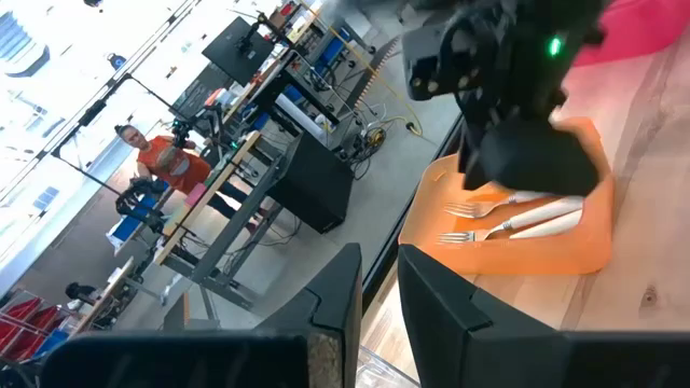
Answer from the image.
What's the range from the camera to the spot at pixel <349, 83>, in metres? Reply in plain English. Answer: About 4.44 m from the camera.
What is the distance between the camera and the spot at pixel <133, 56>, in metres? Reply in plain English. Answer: Depth: 4.35 m.
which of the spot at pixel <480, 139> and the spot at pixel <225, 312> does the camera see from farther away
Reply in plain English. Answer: It's the spot at pixel <225, 312>.
